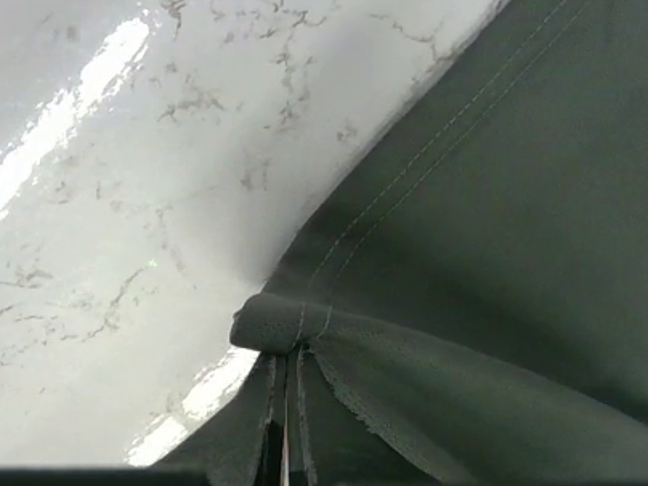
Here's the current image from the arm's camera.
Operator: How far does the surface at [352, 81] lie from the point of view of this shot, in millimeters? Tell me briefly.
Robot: Roughly 200 mm from the viewpoint.
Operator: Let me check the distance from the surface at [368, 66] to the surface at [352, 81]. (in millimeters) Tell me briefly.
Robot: Roughly 7 mm in a straight line.
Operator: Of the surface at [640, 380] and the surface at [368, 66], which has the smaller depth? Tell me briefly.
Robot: That's the surface at [368, 66].
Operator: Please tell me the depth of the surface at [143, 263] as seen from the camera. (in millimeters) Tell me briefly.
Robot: About 202 mm.
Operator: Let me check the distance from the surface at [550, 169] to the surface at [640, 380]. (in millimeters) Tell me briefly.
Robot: 94 mm
